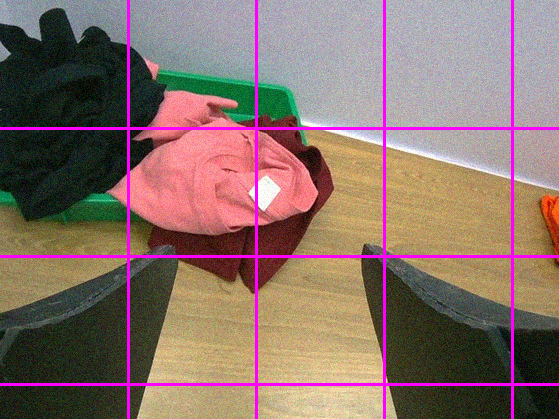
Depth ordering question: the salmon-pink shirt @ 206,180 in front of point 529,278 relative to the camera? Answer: Yes
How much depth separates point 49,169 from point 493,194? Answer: Approximately 13 inches
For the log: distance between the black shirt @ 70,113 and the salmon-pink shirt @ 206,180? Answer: Approximately 6 inches
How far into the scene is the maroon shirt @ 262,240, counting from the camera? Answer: Approximately 16 inches
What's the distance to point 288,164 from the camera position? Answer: Approximately 17 inches
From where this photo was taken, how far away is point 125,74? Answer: Approximately 17 inches
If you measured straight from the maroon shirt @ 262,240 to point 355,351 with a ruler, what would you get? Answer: Approximately 7 inches
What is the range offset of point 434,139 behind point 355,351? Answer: Approximately 10 inches
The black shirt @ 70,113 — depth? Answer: Approximately 13 inches
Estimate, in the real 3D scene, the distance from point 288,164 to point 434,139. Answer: Approximately 15 inches
